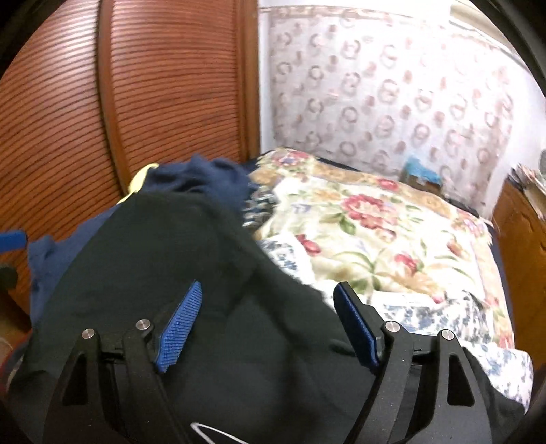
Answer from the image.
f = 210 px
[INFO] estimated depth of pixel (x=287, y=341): 159 mm
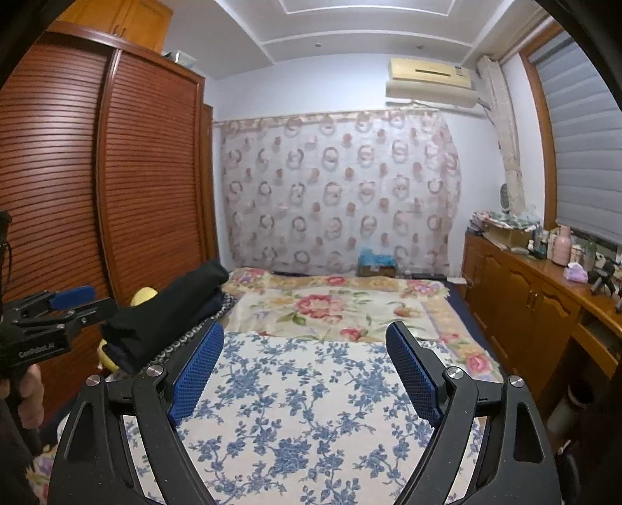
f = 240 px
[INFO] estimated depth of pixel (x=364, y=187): 1972 mm
